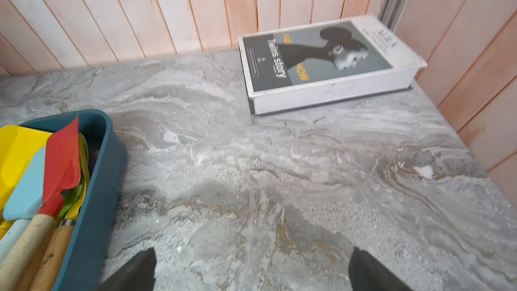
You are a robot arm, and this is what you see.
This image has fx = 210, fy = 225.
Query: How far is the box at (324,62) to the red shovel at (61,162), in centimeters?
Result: Around 39.3cm, point to point.
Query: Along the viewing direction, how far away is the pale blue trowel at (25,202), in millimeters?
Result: Somewhere near 253mm.
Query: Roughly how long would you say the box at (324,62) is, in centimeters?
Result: I'd put the box at (324,62) at 28.0cm.
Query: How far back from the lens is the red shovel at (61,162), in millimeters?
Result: Depth: 262mm.
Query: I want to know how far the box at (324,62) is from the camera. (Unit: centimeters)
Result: About 35.0cm from the camera.
